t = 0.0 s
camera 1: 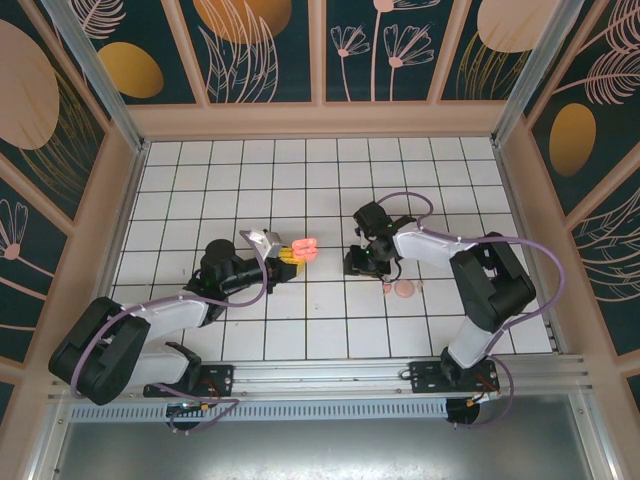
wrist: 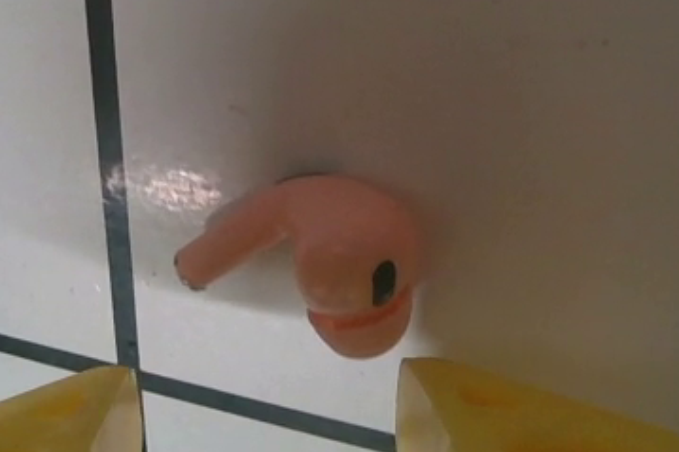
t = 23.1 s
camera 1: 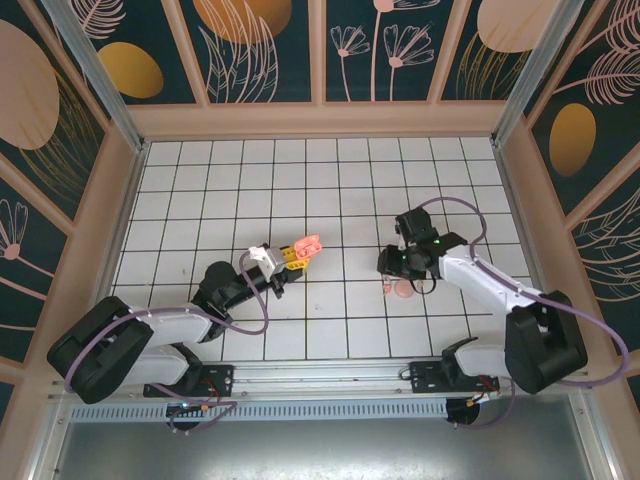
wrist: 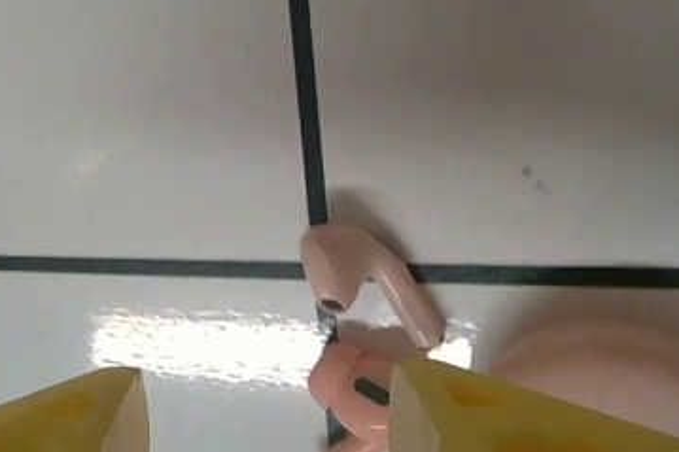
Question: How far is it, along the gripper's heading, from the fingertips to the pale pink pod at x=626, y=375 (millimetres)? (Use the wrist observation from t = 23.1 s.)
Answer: 29

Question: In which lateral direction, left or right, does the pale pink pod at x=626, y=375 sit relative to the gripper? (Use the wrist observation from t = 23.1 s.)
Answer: right

